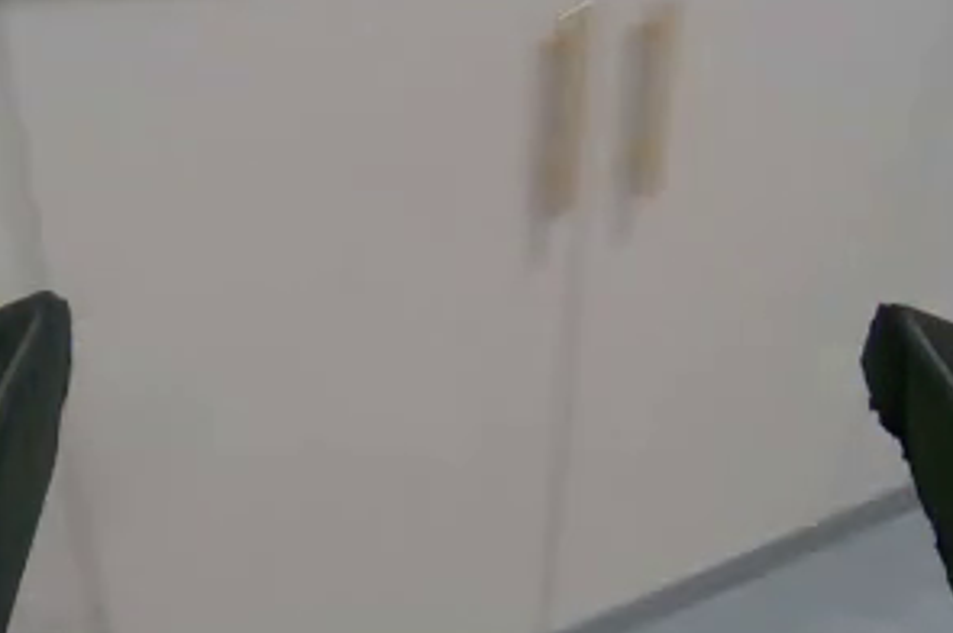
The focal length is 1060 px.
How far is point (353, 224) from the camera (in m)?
0.735
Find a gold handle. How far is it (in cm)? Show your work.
Pixel: (667, 20)
Opposite edges: (644, 198), (662, 5)
Apparent size = sqrt((662 - 644)^2 + (198 - 5)^2) = 194 px
Actual size ≈ 15.2 cm
Distance = focal length * actual size / apparent size = 1060 * 15.2 / 194 = 83.1 cm
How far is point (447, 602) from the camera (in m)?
0.986
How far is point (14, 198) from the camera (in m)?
0.607
